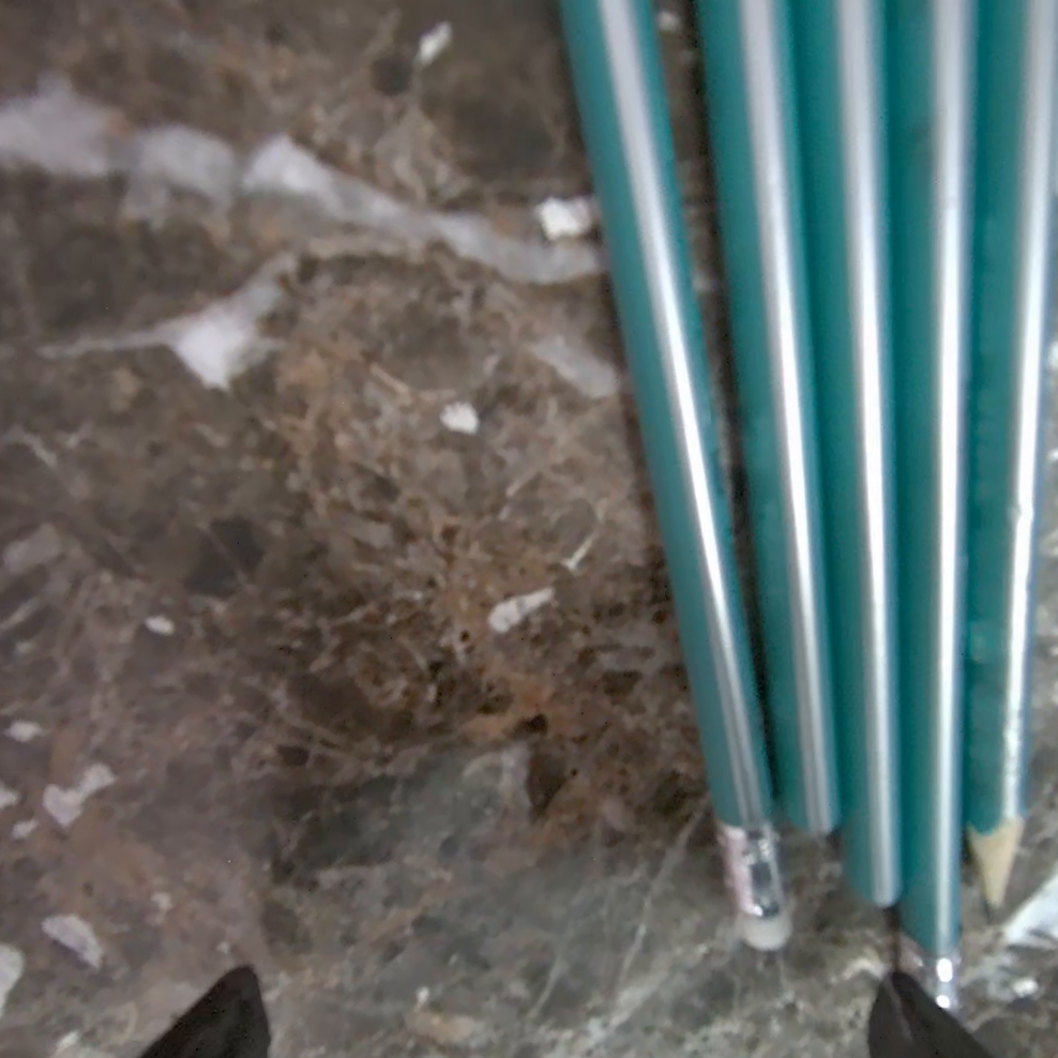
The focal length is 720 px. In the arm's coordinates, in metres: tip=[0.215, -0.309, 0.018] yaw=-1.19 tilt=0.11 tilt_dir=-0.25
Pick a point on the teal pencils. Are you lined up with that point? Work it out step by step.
Teal pencils: at (842, 408)
Where the gripper would land: (561, 959)
Offset right in the image ≈ 0.027 m
Offset up in the image ≈ 0.073 m
Image right, in the arm's axes = (cos(yaw), sin(yaw)) = (cos(-1.19), sin(-1.19)) = (0.372, -0.928)
Image up, in the arm's axes = (-sin(yaw), cos(yaw)) = (0.928, 0.372)
Move = offset right · image right + offset up · image up = 0.027 · (0.372, -0.928) + 0.073 · (0.928, 0.372) = (0.078, 0.002) m
Goal = tip + move = (0.215, -0.309) + (0.078, 0.002) = (0.293, -0.307) m
Distance to move = √(0.078² + 0.002²) = 0.078 m
Lined up (within 0.02 m)? 0.078 ≥ 0.02, so no
